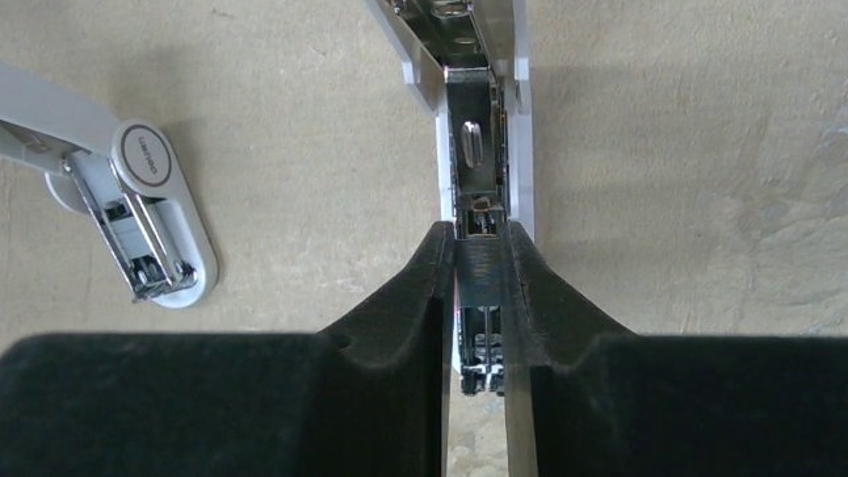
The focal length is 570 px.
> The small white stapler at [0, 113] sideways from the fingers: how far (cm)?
From here, 11.9 centimetres left.
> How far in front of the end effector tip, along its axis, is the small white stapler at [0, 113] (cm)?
1.8 centimetres more.
